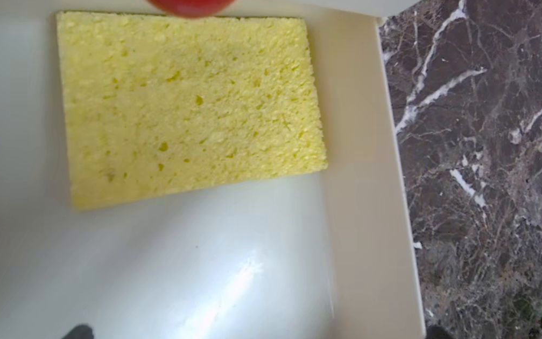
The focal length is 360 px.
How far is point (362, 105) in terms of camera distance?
0.581 feet

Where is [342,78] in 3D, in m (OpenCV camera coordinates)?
(0.036, -0.044, 0.184)

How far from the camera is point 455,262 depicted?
0.842ft

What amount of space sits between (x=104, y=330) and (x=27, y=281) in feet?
0.126

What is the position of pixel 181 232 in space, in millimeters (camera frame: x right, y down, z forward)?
(-45, 28, 180)

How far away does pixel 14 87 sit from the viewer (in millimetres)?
150

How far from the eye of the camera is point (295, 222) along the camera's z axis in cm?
20.7

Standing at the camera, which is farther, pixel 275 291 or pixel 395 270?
pixel 275 291

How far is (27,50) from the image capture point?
0.152 meters

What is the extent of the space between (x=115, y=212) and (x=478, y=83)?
0.902ft

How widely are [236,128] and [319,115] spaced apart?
0.047 m

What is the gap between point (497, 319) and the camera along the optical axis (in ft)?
0.886

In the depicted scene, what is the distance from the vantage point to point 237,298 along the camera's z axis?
0.190m

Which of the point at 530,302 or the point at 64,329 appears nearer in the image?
the point at 64,329

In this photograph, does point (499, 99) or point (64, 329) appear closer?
point (64, 329)

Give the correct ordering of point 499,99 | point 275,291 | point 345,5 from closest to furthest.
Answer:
point 345,5 → point 275,291 → point 499,99

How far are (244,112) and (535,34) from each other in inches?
11.99

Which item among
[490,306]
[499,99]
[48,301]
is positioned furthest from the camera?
[499,99]

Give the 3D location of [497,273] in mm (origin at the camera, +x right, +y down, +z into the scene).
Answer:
(163, 69, 275)

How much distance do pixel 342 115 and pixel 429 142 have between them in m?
0.102

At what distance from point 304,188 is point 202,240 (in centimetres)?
6.4

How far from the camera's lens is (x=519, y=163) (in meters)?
0.298

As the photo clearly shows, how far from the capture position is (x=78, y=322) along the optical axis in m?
0.160
